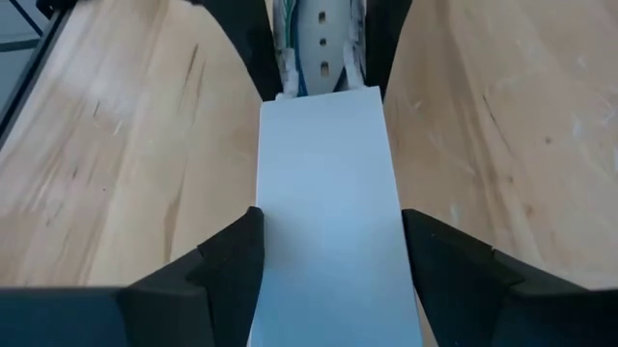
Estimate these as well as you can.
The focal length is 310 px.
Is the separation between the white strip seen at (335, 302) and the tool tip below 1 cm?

no

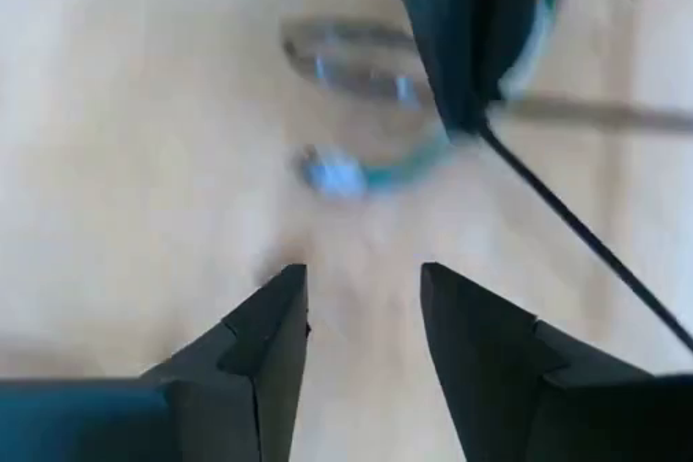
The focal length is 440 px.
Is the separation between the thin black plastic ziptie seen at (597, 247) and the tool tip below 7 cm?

no

